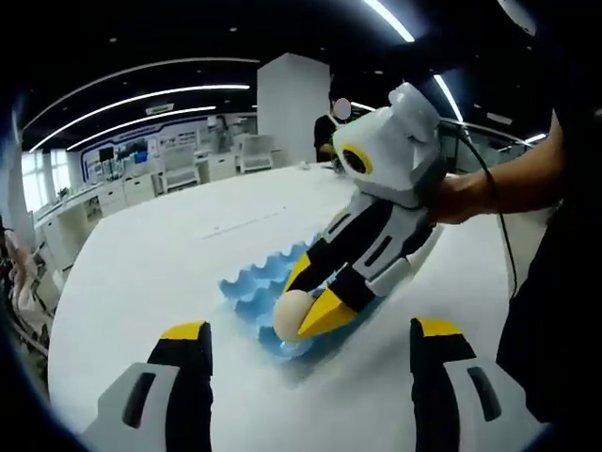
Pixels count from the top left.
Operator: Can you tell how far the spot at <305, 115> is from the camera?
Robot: 302.3 cm
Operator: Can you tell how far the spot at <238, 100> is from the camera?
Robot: 503.1 cm
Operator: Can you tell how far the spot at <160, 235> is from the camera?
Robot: 41.7 cm
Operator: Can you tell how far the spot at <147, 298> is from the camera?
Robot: 22.9 cm
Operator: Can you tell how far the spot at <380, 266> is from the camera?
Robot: 12.5 cm
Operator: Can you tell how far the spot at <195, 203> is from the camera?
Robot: 62.8 cm
